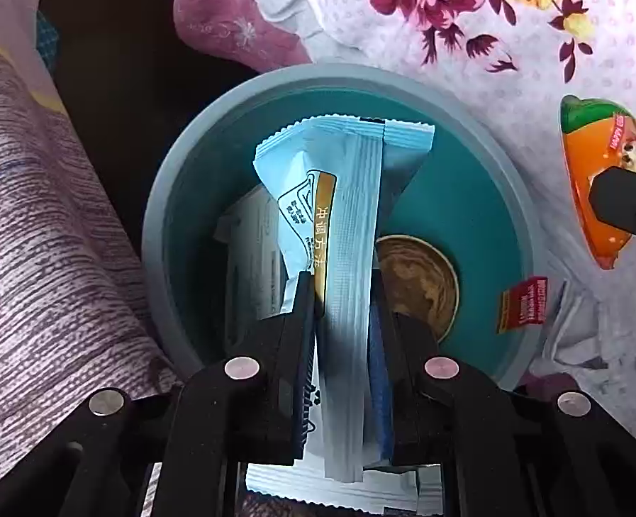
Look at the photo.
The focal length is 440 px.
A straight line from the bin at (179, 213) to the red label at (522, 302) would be 20.7 cm long.
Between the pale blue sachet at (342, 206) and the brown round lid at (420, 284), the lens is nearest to the pale blue sachet.
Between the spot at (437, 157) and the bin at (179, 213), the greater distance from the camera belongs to the spot at (437, 157).
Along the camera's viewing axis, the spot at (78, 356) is 13.6 cm out.
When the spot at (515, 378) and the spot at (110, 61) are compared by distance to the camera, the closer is the spot at (515, 378).
